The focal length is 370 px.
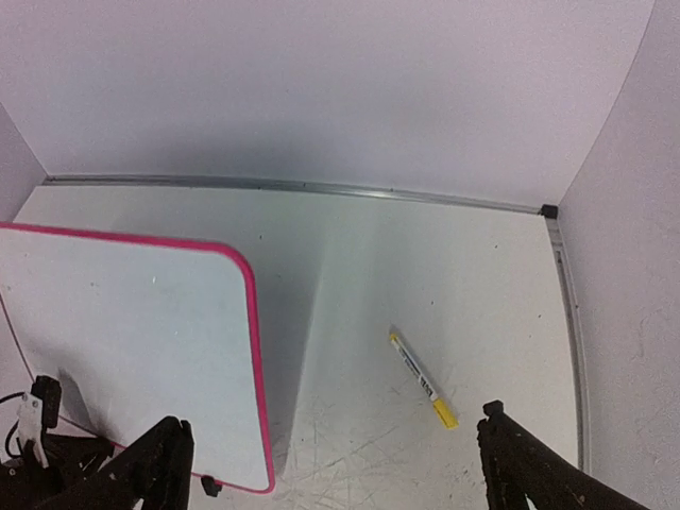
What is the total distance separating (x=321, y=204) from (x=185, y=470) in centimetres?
52.3

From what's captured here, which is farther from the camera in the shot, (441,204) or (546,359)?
(441,204)

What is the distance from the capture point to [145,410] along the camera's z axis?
1.006 ft

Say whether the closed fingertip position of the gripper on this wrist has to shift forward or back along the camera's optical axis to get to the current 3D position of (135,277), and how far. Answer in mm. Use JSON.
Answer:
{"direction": "forward", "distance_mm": 150}

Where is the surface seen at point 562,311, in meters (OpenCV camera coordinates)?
(0.334, 0.082, 0.455)

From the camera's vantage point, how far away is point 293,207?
58.7 centimetres

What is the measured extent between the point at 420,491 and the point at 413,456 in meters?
0.043

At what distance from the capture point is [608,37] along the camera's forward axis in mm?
317

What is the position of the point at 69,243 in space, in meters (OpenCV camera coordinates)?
(-0.212, -0.009, 0.243)

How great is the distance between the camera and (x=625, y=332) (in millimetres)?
345

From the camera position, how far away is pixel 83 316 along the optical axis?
0.266 m

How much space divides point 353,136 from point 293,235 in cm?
17.7

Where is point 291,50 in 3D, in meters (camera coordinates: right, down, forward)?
(-0.054, -0.273, 0.434)

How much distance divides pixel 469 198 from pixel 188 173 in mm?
520

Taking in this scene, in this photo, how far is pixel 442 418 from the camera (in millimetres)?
388

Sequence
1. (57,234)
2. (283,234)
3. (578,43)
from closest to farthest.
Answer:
(57,234), (578,43), (283,234)

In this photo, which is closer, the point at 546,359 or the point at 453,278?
the point at 546,359

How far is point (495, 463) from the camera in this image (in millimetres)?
82

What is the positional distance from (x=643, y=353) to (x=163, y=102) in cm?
76.6

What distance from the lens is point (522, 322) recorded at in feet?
1.488

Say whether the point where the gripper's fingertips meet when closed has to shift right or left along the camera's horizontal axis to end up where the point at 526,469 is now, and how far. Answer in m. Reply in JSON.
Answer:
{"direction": "right", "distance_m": 0.042}

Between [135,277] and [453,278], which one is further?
[453,278]

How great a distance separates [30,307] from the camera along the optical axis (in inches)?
10.53

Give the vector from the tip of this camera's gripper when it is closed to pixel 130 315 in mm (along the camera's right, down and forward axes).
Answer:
(-163, -4, 164)

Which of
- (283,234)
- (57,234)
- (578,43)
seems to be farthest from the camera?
(283,234)

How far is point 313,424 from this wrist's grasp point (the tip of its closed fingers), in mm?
337

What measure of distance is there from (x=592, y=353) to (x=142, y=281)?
0.535 metres
